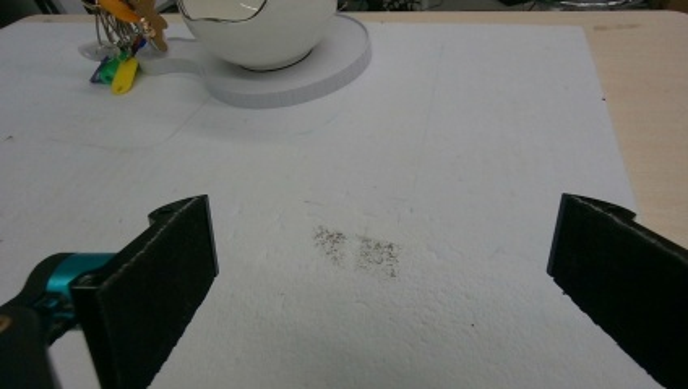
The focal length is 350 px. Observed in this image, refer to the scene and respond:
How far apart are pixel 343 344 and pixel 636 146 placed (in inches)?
8.90

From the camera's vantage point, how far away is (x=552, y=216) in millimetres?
194

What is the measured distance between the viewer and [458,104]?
27.2 cm

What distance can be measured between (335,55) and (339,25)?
6.7cm

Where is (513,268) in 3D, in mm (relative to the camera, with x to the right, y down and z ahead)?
(86, 37, 176)

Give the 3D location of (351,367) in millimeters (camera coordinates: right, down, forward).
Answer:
(4, 76, 155)

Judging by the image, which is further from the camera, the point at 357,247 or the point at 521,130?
the point at 521,130

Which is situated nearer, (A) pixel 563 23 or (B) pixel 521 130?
(B) pixel 521 130

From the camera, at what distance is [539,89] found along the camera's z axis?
0.889 feet

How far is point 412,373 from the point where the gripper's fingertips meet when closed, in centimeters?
8.1

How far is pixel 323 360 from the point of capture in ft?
0.518

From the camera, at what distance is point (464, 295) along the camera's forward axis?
0.558 ft

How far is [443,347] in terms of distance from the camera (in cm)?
15.6

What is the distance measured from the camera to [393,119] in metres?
0.270

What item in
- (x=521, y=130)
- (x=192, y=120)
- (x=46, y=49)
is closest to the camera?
(x=521, y=130)

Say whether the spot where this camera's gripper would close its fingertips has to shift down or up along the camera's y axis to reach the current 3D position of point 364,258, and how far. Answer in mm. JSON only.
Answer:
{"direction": "down", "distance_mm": 26}

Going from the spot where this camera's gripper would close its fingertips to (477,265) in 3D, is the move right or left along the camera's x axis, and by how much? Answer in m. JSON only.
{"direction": "right", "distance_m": 0.060}

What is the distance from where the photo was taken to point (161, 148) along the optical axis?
11.08 inches

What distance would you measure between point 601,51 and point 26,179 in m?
0.498

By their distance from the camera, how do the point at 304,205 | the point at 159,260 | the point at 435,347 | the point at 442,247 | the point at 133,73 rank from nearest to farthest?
1. the point at 159,260
2. the point at 435,347
3. the point at 442,247
4. the point at 304,205
5. the point at 133,73

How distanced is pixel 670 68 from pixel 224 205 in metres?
0.362

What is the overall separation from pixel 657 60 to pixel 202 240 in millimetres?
382

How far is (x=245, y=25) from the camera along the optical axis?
260 millimetres

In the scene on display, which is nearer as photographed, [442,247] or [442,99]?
[442,247]

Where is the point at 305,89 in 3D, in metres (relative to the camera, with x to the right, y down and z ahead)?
(-0.031, -0.088, 0.295)

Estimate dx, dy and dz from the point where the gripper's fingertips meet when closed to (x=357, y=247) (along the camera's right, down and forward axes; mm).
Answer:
(-1, 21, 84)

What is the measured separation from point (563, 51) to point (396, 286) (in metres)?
0.270
